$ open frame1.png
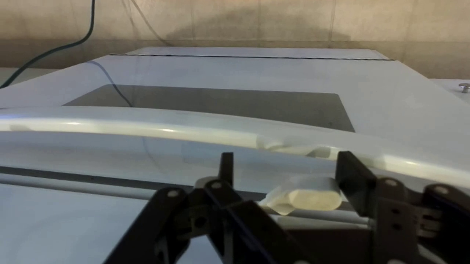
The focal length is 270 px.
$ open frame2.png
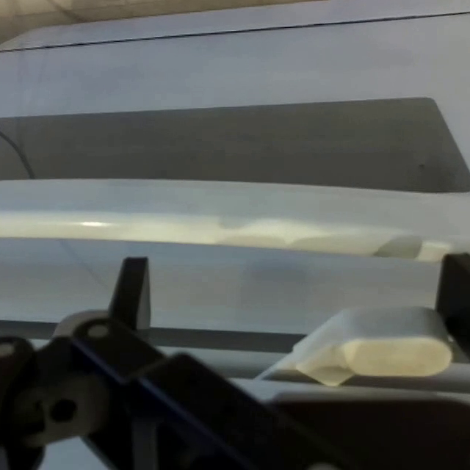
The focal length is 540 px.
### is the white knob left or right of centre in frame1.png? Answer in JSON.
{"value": "right"}

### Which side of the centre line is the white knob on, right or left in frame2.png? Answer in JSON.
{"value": "right"}

